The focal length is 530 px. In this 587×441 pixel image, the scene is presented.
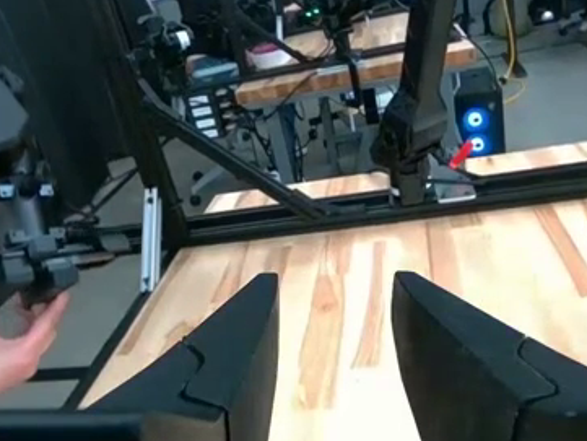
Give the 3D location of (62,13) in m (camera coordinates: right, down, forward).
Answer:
(-1.631, -1.459, 3.710)

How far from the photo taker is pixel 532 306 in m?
0.54

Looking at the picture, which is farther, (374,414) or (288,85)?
(288,85)

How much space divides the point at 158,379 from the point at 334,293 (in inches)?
22.96

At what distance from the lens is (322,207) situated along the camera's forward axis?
2.593ft

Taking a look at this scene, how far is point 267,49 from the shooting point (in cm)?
210.4

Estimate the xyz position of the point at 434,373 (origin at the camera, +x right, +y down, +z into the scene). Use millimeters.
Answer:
(22, 24, 84)

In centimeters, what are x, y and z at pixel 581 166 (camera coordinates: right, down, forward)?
(40.8, -7.6, 74.3)

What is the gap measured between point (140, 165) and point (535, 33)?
5154mm

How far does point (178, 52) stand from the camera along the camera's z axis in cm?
180.8

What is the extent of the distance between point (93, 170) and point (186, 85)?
7.133 ft

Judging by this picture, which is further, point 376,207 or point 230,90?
point 230,90

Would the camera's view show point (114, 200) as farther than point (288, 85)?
Yes

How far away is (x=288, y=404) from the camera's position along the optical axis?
497 mm

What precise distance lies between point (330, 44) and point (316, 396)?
5.793ft

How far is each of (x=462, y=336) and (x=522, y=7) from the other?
5566 mm

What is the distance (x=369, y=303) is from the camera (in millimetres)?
607

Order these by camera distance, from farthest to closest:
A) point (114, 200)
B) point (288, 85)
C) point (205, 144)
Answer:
1. point (114, 200)
2. point (288, 85)
3. point (205, 144)

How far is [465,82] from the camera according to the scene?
255.7cm

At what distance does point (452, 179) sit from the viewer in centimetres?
75.7

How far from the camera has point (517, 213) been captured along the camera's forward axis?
0.70 m

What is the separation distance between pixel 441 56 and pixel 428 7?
0.215 ft

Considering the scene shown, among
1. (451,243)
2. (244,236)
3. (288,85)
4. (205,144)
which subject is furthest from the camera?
(288,85)
